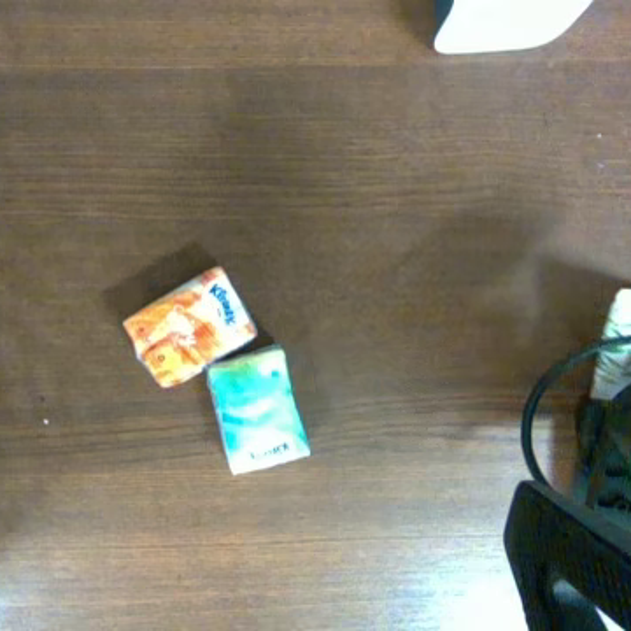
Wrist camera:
What's the grasp width for the orange pack, in millimetres? Digits only. -> 52
